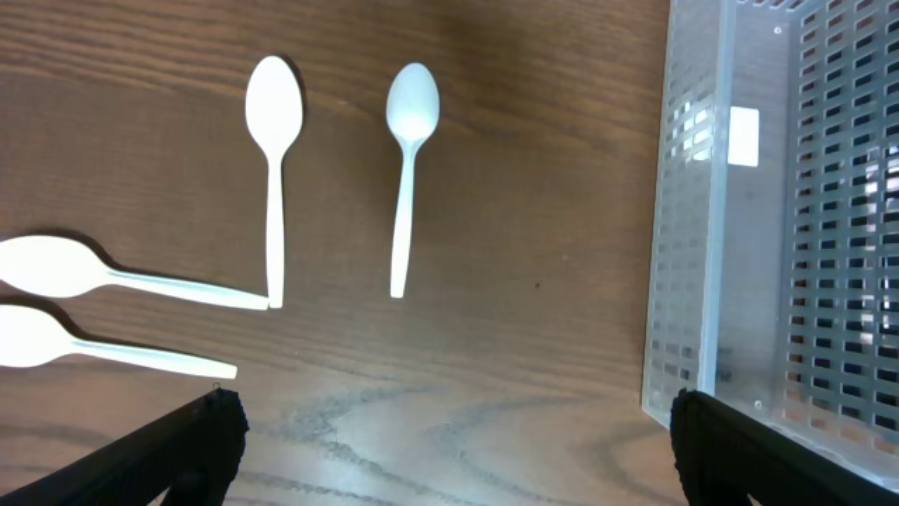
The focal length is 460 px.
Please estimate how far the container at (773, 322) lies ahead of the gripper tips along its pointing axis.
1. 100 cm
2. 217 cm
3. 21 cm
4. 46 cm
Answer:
3
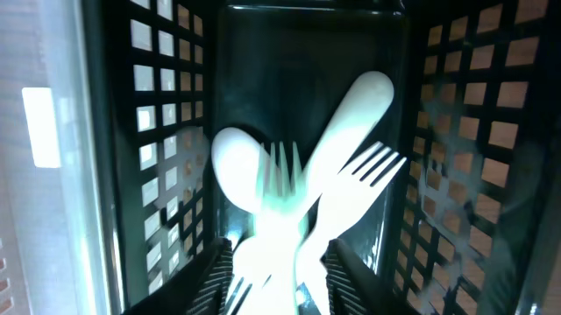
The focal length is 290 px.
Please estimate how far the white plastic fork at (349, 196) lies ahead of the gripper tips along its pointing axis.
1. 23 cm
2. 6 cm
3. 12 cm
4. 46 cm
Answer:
2
